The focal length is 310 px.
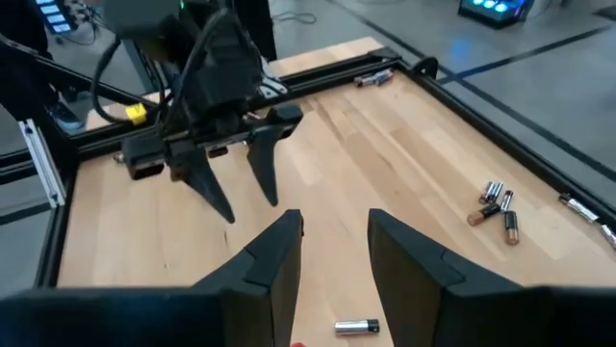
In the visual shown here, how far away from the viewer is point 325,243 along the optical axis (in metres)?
0.439

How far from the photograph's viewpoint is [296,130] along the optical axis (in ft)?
2.035

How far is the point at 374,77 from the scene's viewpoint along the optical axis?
714mm

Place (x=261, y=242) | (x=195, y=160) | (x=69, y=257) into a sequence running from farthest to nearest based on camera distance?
(x=69, y=257) > (x=195, y=160) > (x=261, y=242)

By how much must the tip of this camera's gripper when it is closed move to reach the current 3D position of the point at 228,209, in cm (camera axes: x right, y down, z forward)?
(-8.5, 1.8, 18.8)

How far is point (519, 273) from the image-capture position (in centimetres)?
38.6

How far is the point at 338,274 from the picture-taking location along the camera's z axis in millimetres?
405

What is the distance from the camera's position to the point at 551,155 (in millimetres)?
1711

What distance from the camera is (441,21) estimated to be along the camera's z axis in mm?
3049

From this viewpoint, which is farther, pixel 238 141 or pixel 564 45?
pixel 564 45

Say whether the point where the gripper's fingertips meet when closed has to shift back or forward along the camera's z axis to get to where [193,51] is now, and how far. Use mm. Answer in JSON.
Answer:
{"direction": "forward", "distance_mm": 153}

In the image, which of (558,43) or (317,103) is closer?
(317,103)

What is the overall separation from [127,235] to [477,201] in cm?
53.3

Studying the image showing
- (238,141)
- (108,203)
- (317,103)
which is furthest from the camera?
(317,103)

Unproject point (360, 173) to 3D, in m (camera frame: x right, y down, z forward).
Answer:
(0.090, 0.004, 0.525)

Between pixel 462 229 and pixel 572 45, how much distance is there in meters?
3.052

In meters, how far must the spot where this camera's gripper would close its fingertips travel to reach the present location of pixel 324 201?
0.382

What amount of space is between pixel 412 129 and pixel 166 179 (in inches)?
18.18

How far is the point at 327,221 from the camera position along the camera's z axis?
0.465 metres

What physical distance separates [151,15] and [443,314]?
11.19 inches

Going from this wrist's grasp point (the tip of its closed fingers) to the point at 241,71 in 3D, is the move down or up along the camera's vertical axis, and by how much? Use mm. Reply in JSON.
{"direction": "up", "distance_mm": 106}

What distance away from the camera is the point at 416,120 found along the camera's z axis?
613mm

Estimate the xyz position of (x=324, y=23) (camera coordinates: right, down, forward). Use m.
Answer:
(0.186, -1.530, 3.229)

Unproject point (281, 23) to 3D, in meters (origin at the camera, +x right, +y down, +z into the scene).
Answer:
(-0.270, -1.572, 3.317)

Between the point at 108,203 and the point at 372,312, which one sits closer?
the point at 372,312

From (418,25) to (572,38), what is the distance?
1.259 meters

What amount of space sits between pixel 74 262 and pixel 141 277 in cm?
11.5
